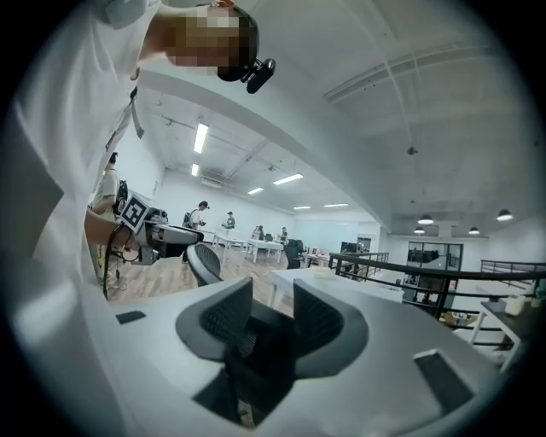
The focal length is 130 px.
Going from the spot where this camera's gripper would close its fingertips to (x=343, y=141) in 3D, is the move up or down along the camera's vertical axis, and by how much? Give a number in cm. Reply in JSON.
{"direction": "up", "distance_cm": 136.5}

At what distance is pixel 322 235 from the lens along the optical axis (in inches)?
237.86

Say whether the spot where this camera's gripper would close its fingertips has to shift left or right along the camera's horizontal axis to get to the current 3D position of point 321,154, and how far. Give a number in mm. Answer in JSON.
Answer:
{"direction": "right", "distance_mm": 602}

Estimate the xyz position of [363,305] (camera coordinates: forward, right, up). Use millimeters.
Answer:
(725, 644, -643)

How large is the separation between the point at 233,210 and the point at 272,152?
3.516 meters

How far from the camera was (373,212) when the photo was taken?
10.314 ft

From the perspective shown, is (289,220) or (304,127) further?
(289,220)

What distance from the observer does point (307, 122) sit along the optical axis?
1.363 m

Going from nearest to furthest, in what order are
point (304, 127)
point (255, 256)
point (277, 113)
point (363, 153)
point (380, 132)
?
point (277, 113)
point (304, 127)
point (380, 132)
point (363, 153)
point (255, 256)

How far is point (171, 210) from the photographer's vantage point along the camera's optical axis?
4.824m

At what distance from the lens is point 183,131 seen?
8.846 feet

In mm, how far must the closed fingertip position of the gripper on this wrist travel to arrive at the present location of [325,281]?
1396

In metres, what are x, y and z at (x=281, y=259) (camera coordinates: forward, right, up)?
(5.404, 0.272, -1.848)

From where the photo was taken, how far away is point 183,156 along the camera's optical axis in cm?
411.9

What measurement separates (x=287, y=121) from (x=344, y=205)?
16.998ft

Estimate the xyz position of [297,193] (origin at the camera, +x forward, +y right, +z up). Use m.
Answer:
(6.312, 1.122, 1.187)

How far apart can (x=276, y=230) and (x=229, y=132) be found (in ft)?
16.577

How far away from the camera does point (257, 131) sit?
1.211m

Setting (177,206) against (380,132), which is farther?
(177,206)

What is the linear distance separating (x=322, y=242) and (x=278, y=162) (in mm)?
4211

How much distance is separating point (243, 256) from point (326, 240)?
3.872 m

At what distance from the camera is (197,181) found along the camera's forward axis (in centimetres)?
534.4

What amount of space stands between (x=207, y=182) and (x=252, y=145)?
10.383 feet

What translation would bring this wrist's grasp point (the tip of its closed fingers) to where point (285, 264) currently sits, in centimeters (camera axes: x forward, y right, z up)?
(478.1, 42.2, -179.7)

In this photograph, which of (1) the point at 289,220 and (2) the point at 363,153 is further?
(1) the point at 289,220

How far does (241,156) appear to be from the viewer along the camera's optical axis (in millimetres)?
3966

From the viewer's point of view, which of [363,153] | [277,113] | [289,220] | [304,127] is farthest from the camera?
[289,220]
